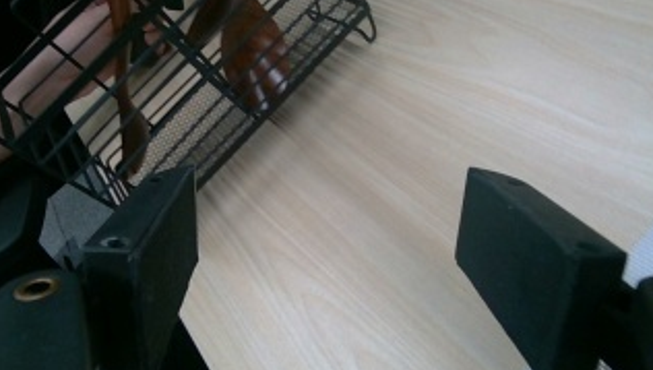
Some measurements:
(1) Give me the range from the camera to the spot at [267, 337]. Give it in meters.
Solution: 0.246 m
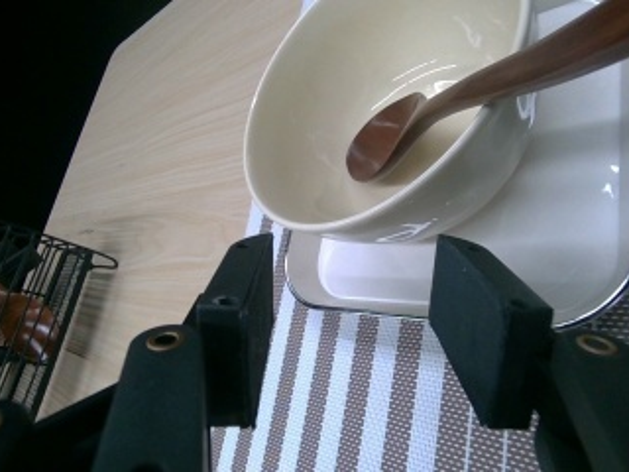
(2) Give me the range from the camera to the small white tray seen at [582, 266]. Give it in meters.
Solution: 0.146 m
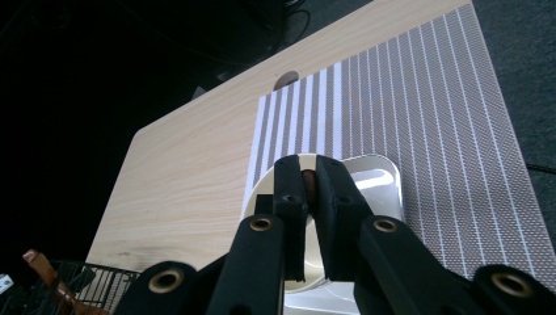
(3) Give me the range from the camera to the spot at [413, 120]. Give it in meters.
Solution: 0.287 m
